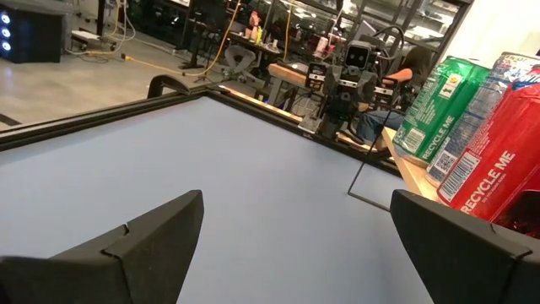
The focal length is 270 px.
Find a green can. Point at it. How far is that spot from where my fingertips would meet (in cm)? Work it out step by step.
Where the fingertips would meet: at (298, 202), depth: about 11.0 cm
Green can: at (456, 78), depth: about 30.4 cm
Ahead = object depth - fingertip depth = 30.4 - 11.0 = 19.4 cm
Right of the fingertips: about 19.7 cm
Down from the fingertips: about -10.4 cm
Distance = sqrt(ahead^2 + right^2 + down^2) = sqrt(19.4^2 + 19.7^2 + (-10.4)^2) = 29.5 cm
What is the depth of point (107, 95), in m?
2.61
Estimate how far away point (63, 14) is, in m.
2.71
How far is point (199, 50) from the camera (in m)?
4.76
